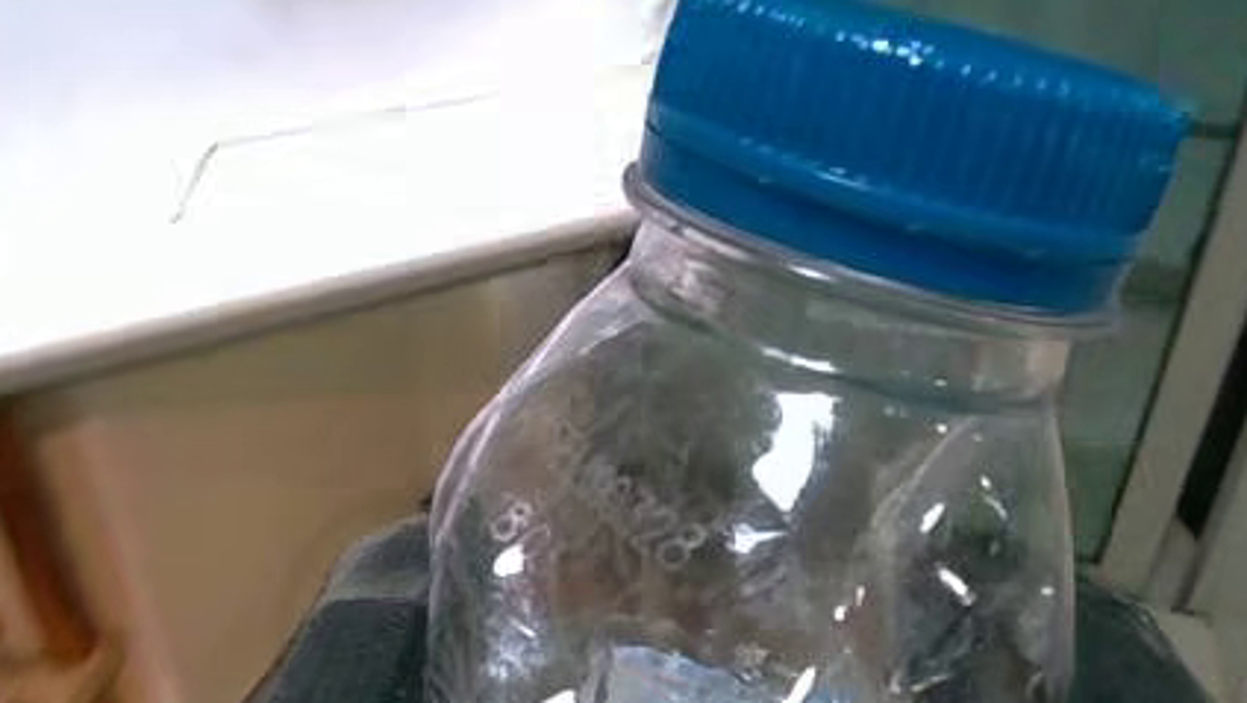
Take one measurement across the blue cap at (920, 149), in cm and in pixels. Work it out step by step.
True size: about 3.0 cm
Endpoints: (653, 77), (1155, 214)
Apparent size = sqrt((1155 - 653)^2 + (214 - 77)^2) = 520 px
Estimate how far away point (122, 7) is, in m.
0.40
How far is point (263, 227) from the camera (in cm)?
43.8
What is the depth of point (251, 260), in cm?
42.8
